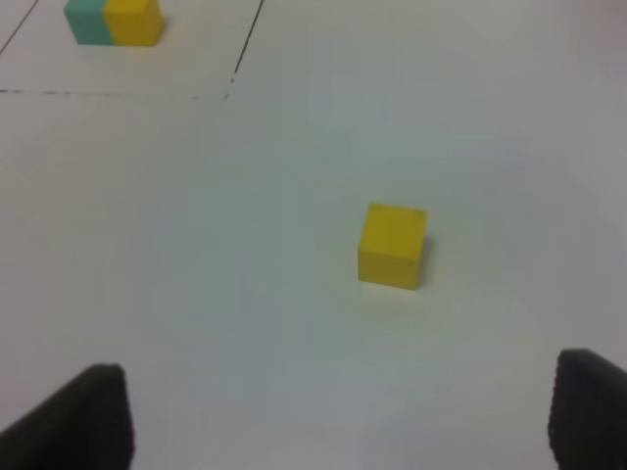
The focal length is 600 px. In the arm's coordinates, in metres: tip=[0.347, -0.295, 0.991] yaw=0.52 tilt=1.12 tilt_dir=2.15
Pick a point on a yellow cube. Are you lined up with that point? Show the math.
Yellow cube: pixel (392, 246)
Going straight down, the gripper lands: below the image
Error right in the image ~ 0.035 m
Error up in the image ~ 0.192 m
Image right, in the arm's axes = (cos(yaw), sin(yaw)) = (cos(0.52), sin(0.52)) = (0.868, 0.497)
Image up, in the arm's axes = (-sin(yaw), cos(yaw)) = (-0.497, 0.868)
Move = error right * image right + error up * image up = 0.035 * (0.868, 0.497) + 0.192 * (-0.497, 0.868) = (-0.065, 0.184) m
Goal = tip + move = (0.347, -0.295) + (-0.065, 0.184) = (0.282, -0.111) m
Length of the move = sqrt((-0.065)**2 + 0.184**2) = 0.195 m
Lined up (within 0.02 m)? 0.195 >= 0.02, so no
